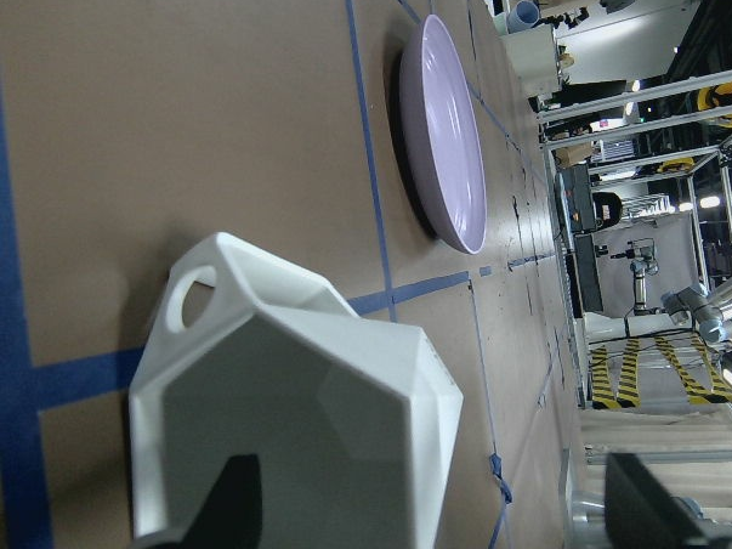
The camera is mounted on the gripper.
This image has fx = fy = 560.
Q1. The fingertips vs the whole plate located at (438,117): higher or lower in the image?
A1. lower

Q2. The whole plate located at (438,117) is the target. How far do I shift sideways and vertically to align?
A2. right by 0.030 m, up by 0.149 m

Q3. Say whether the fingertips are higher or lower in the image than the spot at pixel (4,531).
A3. higher

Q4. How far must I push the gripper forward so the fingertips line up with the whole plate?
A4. about 0.366 m

